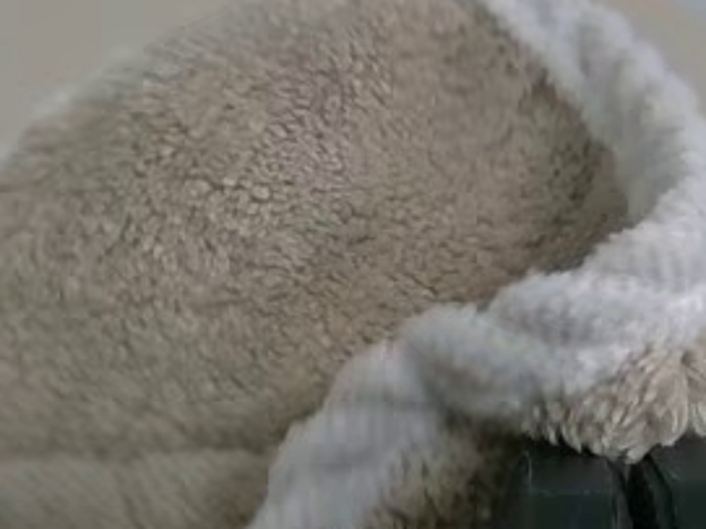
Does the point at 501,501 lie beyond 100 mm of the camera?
no

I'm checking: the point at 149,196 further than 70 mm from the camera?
yes

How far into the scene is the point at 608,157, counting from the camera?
113 mm

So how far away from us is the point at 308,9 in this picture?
131 mm

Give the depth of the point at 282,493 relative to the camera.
88 mm

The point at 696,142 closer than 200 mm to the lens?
yes

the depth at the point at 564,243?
115 mm

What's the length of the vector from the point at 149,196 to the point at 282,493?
52 mm

